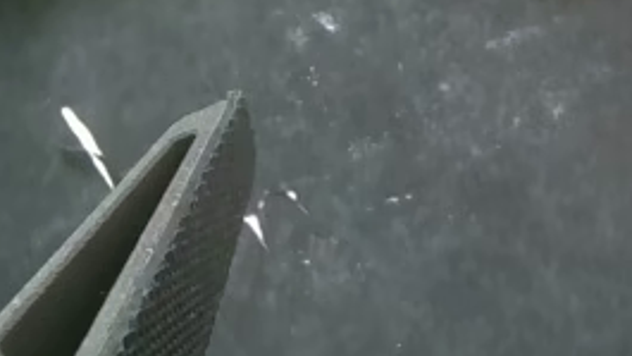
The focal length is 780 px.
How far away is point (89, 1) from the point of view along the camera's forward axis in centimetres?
42.5

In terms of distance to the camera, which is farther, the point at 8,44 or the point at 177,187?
the point at 8,44

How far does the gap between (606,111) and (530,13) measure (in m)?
0.064

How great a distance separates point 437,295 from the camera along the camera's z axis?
0.926 feet

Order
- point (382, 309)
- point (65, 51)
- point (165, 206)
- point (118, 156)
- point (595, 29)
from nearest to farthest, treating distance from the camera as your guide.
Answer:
point (165, 206) → point (382, 309) → point (595, 29) → point (118, 156) → point (65, 51)

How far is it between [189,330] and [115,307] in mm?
16

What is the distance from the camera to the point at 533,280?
27.2cm

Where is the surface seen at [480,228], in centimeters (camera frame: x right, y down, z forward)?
(6.3, 1.9, 29.0)

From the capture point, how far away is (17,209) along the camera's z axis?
0.364 metres

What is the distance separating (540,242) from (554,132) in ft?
0.162

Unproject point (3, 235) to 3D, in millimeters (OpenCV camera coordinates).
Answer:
(-127, 24, 358)

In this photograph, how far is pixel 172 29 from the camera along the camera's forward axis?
39.7 cm

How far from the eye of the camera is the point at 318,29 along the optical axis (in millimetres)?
369

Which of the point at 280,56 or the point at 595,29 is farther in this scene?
the point at 280,56

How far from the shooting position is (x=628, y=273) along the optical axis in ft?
0.860

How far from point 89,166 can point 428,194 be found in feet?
0.503

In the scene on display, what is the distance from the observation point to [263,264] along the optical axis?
0.312 meters

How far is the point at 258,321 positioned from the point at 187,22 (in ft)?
0.545

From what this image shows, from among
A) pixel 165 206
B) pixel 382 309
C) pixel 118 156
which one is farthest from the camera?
pixel 118 156

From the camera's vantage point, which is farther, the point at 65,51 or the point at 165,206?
the point at 65,51

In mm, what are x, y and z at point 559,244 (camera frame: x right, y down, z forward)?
(90, 25, 276)

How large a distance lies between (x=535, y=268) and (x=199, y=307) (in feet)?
0.631

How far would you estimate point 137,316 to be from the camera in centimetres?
9.1
